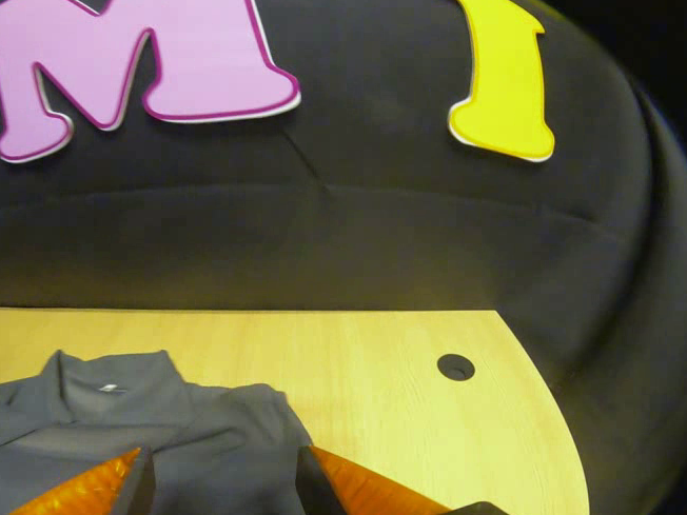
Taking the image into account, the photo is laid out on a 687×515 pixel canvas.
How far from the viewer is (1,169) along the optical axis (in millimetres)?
245

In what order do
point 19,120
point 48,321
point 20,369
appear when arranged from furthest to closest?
point 48,321
point 20,369
point 19,120

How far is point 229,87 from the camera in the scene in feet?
0.902

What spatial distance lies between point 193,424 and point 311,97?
0.379 meters

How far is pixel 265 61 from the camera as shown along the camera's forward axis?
0.267 m

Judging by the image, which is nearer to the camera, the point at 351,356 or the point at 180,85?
the point at 180,85

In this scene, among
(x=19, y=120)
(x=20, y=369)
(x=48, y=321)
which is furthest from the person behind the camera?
(x=48, y=321)

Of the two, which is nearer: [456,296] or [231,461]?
[231,461]

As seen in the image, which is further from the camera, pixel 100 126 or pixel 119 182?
pixel 119 182

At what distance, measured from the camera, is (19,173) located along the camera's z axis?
0.259 meters

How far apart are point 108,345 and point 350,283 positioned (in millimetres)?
366

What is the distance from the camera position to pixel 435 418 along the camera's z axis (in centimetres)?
32.0

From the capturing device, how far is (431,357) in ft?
1.367

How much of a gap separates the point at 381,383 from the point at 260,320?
206 millimetres

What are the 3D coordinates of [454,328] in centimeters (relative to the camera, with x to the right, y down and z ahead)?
(17.3, 10.8, 48.2)

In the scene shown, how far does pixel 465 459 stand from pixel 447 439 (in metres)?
0.034

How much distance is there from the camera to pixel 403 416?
12.65 inches

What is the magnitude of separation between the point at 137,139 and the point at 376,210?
27.5 cm

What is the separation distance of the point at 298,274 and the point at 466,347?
0.857ft

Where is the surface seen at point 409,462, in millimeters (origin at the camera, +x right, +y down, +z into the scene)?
(82, 207, 264)

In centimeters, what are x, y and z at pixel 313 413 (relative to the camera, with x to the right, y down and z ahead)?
(-2.1, 18.1, 31.8)

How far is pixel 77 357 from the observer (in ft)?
1.032

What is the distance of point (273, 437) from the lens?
0.264m
